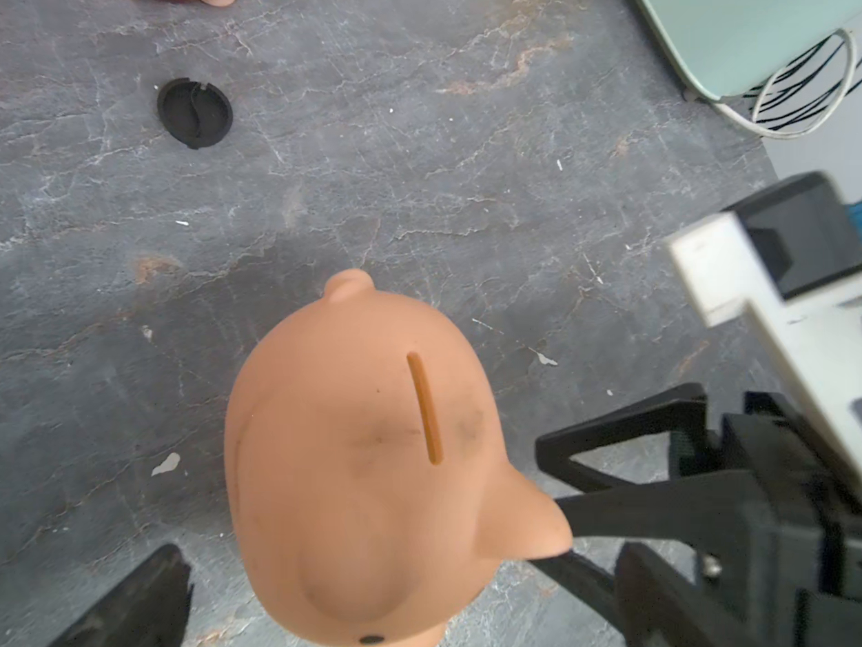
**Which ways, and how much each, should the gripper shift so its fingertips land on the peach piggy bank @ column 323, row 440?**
Left by 2.0 cm / up by 0.0 cm / forward by 3.0 cm.

